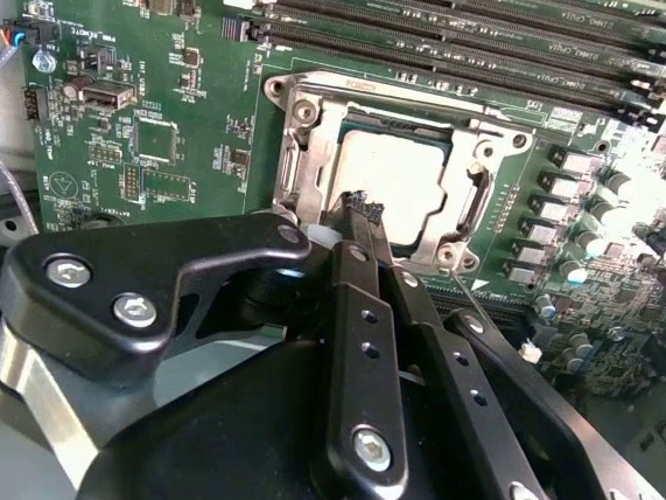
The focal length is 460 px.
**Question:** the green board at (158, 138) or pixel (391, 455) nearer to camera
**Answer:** Going with pixel (391, 455).

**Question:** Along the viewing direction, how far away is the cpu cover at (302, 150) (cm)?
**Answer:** The cpu cover at (302, 150) sits about 17.7 cm away.

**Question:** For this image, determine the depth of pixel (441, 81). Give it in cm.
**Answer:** Its depth is about 16.7 cm.

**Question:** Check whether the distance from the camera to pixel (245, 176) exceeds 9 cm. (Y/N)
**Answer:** Y

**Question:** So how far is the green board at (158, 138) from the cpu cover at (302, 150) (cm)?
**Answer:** Around 5.9 cm, point to point.

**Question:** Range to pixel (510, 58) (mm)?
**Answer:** Somewhere near 161 mm.

